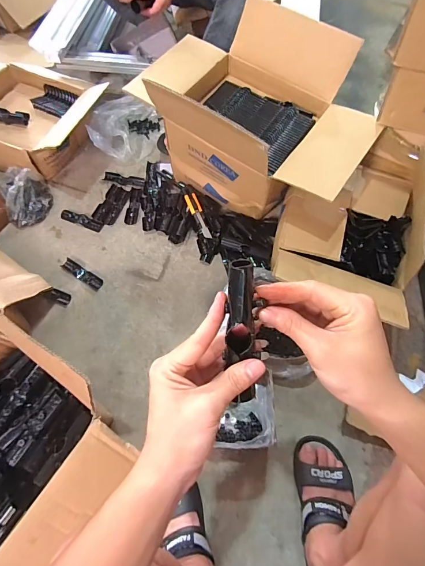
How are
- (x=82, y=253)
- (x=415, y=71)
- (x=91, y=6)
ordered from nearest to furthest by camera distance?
(x=415, y=71), (x=82, y=253), (x=91, y=6)

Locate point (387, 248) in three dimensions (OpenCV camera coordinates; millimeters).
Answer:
(408, -83, 805)

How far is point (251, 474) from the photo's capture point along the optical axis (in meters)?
0.747

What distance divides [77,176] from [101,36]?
0.538 metres

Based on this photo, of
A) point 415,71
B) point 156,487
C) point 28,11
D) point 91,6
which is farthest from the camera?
point 28,11

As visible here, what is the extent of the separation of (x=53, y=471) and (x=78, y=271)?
46.4 cm

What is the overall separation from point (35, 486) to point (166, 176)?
806mm

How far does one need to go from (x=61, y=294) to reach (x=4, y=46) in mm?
1210

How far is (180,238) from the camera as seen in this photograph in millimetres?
929

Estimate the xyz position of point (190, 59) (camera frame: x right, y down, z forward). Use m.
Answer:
(-0.058, -0.580, 0.843)

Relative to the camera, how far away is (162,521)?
288 mm

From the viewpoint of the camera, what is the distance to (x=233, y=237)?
93.4cm

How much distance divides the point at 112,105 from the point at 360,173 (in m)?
0.816

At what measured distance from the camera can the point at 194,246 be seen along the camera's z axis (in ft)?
3.080

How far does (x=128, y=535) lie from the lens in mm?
276

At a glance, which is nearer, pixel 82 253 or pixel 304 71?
pixel 304 71

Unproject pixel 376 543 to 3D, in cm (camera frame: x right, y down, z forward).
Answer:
(17.6, 27.7, 40.1)

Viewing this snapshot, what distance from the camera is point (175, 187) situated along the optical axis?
1.011 meters

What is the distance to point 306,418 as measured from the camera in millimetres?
786

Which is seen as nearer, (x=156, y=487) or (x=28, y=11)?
(x=156, y=487)

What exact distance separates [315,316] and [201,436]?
0.148 metres

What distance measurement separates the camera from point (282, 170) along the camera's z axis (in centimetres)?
72.9

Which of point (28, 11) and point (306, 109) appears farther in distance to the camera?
point (28, 11)
